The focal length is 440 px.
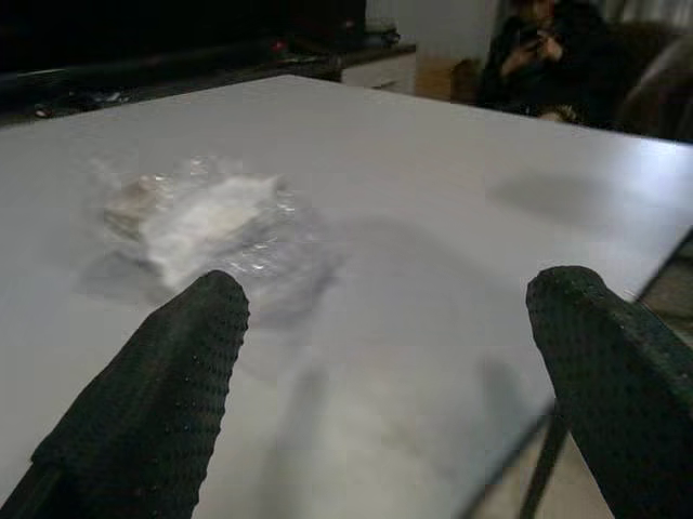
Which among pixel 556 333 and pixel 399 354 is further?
pixel 399 354

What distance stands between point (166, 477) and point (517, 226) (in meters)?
0.333

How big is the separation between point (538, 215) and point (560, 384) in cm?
30.8

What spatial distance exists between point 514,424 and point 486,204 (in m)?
0.225

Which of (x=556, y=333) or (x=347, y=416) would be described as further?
(x=347, y=416)

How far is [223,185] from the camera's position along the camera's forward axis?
0.269 m

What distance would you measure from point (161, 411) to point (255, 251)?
0.206 metres

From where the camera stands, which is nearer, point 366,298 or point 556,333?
point 556,333

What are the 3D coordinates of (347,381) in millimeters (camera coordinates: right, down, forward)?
(-1, 61, 219)

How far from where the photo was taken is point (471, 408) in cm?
20.4

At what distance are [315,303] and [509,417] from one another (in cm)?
12.3

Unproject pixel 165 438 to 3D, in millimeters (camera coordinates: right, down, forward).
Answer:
(-26, 26, 63)

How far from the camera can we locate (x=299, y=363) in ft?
0.749

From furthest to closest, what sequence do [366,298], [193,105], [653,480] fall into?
1. [193,105]
2. [366,298]
3. [653,480]

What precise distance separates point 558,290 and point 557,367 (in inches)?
0.60

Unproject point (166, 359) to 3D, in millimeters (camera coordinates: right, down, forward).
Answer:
(-27, 15, 66)

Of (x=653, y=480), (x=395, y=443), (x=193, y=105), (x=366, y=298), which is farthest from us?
(x=193, y=105)

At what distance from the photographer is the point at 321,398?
21.1cm

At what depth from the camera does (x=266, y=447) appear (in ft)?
0.615

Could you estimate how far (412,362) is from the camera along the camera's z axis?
0.229m

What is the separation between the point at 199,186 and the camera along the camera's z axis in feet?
0.892

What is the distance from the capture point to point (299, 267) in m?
0.288

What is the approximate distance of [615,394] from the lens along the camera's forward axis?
68mm
